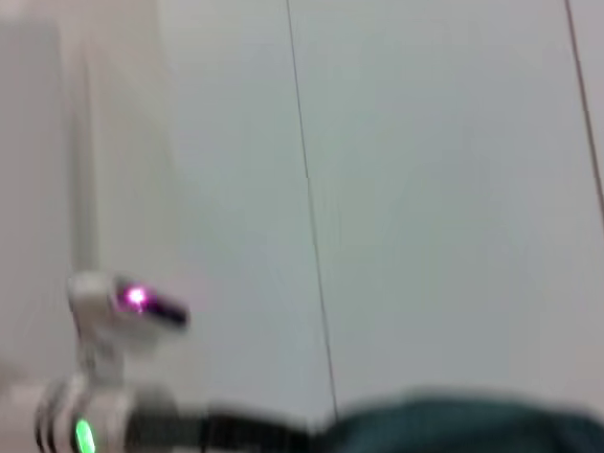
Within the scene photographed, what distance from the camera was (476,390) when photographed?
63.0 cm

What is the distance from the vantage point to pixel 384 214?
71.8 cm

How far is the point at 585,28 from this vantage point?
21.16 inches

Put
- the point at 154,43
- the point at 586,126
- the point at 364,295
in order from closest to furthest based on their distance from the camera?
the point at 586,126, the point at 364,295, the point at 154,43

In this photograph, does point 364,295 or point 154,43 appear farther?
point 154,43

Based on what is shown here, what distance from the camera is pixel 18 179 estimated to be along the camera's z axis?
1.191 meters

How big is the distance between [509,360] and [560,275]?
0.325 ft

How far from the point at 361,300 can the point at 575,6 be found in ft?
1.252

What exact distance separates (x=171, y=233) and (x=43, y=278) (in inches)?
11.88

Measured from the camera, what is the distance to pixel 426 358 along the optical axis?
67.9 centimetres

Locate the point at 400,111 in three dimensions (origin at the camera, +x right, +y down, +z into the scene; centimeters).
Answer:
(10.8, -12.6, 69.2)

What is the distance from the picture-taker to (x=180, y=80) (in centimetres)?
102.4

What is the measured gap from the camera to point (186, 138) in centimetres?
101.6

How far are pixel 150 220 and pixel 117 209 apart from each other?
12.1cm

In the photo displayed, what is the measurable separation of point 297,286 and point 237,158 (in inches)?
8.52

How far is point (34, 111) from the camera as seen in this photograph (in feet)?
4.013

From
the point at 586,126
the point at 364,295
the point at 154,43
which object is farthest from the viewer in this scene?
the point at 154,43

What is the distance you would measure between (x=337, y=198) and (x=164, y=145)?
1.355 ft

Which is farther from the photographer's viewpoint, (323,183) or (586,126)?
(323,183)

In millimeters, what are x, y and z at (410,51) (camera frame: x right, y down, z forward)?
(116, -186, 677)

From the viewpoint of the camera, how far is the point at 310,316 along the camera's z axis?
817mm

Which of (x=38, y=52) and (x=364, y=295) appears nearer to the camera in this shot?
(x=364, y=295)

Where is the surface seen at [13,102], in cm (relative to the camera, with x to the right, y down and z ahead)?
(-53.9, -23.3, 120.8)
